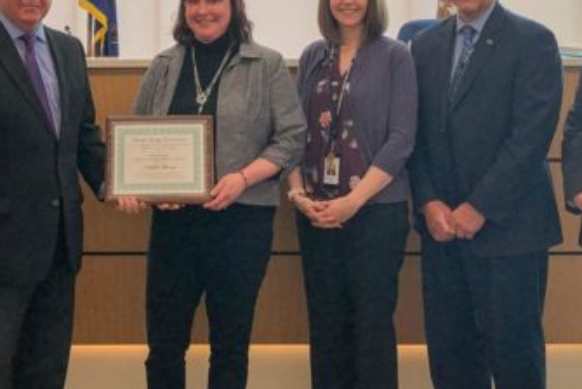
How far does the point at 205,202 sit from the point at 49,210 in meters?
0.41

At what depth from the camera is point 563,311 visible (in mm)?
3122

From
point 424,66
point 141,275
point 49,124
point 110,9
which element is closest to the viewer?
point 49,124

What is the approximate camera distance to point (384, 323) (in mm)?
2458

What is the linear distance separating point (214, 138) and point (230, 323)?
0.53 meters

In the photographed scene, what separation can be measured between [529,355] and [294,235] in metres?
0.92

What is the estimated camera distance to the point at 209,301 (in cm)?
240

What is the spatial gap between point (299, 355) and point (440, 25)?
4.33 feet

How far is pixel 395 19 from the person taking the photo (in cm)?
559

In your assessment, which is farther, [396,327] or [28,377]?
[396,327]

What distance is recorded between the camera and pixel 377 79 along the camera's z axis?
2426 mm

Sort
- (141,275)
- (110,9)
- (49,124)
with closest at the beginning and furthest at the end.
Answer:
(49,124)
(141,275)
(110,9)

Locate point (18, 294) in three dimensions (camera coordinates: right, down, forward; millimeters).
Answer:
(-704, 258, 2138)

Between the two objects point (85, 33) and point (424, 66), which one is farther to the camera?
point (85, 33)

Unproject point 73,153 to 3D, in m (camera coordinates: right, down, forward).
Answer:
(-0.59, -0.11, 2.24)

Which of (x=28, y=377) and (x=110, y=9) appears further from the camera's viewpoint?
(x=110, y=9)

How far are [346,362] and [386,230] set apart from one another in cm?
44

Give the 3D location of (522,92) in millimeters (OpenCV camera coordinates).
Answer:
(639, -282, 2357)

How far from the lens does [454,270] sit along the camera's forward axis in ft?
8.39

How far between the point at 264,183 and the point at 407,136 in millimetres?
430

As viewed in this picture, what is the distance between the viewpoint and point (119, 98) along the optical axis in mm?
2901

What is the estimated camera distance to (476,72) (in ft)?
7.83

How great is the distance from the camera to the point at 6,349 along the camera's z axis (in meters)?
2.12
